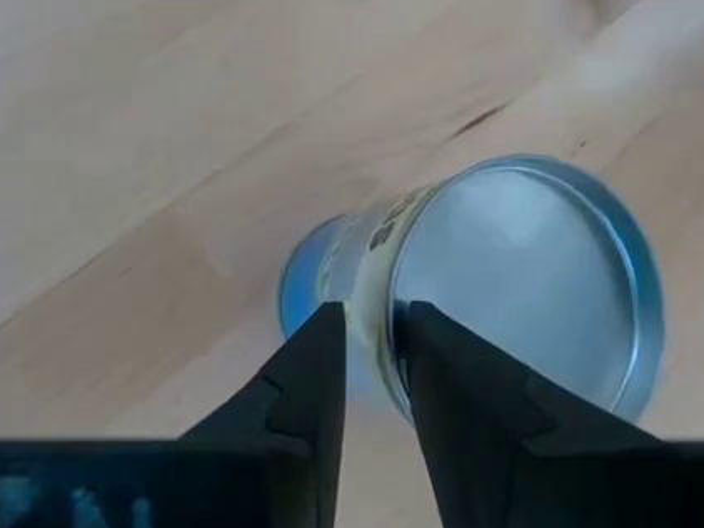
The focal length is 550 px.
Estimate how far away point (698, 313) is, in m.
0.252
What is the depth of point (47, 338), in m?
0.173
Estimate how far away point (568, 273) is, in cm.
13.0
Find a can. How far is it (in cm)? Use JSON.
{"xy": [509, 244], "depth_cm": 12.6}
